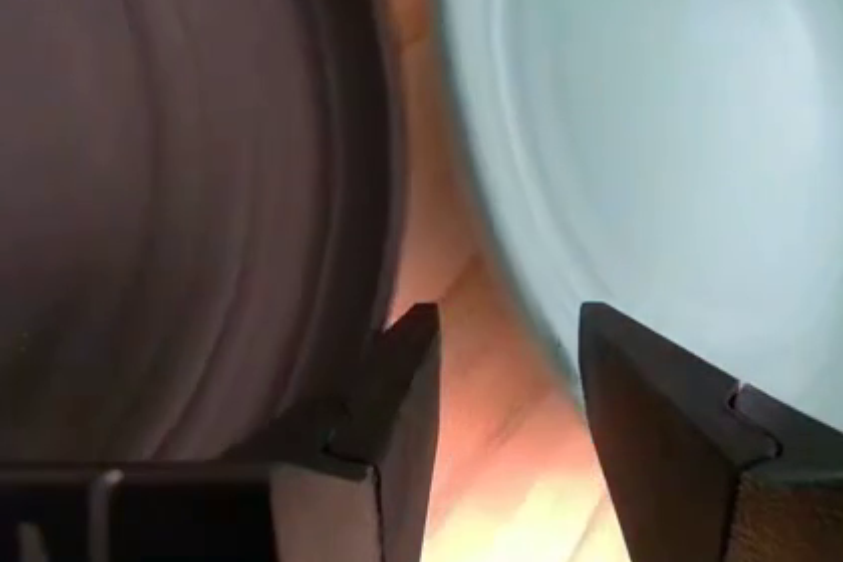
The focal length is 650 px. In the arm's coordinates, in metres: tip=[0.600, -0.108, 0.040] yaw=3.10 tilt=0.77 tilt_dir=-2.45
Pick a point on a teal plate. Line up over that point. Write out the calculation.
Teal plate: at (743, 113)
Going straight down, the gripper lands at: (407, 317)
Gap right in the picture ≈ 0.094 m
Gap up in the picture ≈ 0.055 m
Picture right, in the arm's axes = (cos(yaw), sin(yaw)) = (cos(3.10), sin(3.10)) = (-0.999, 0.042)
Picture up, in the arm's axes = (-sin(yaw), cos(yaw)) = (-0.042, -0.999)
Move = gap right · picture right + gap up · picture up = 0.094 · (-0.999, 0.042) + 0.055 · (-0.042, -0.999) = (-0.096, -0.051) m
Target = tip + move = (0.600, -0.108) + (-0.096, -0.051) = (0.504, -0.159) m
Distance to move = √((-0.096)² + (-0.051)²) = 0.109 m
Lined up already (within 0.02 m)? 0.109 ≥ 0.02, so no
